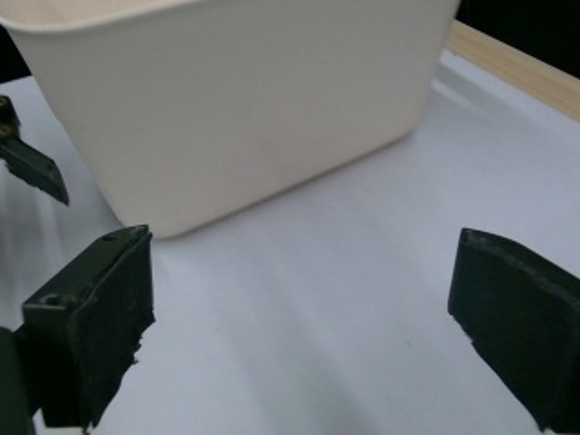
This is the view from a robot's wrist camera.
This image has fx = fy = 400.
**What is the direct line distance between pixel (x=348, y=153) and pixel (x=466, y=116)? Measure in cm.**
12.5

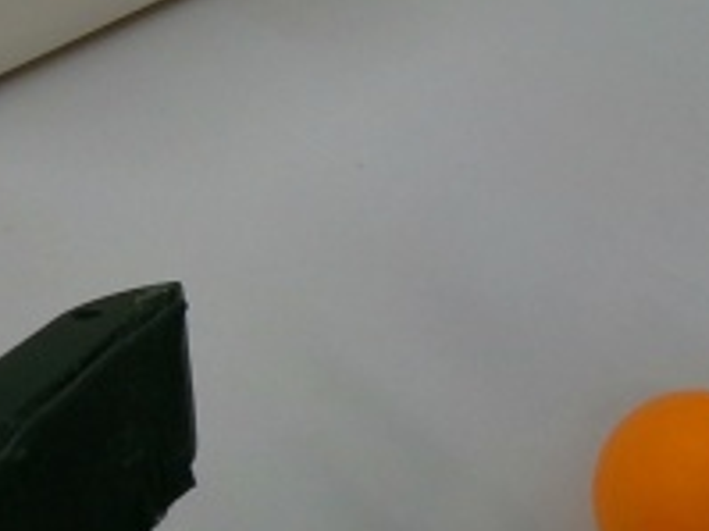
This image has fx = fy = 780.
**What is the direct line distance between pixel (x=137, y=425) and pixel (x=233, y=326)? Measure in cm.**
13.2

